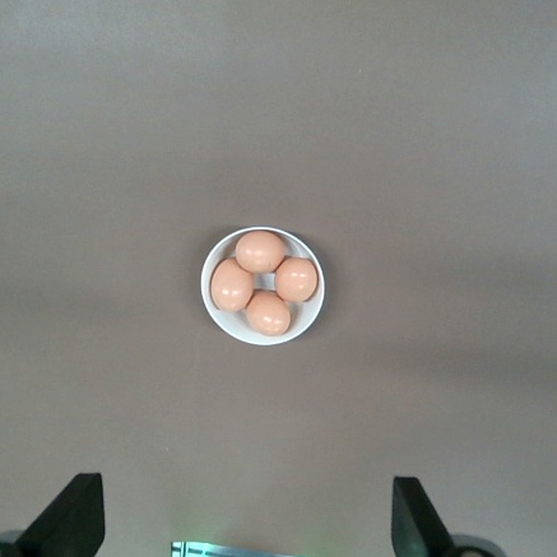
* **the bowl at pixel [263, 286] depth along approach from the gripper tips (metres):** 0.338
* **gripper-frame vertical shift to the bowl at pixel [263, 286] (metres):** up 0.043
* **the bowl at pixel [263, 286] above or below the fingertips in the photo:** above
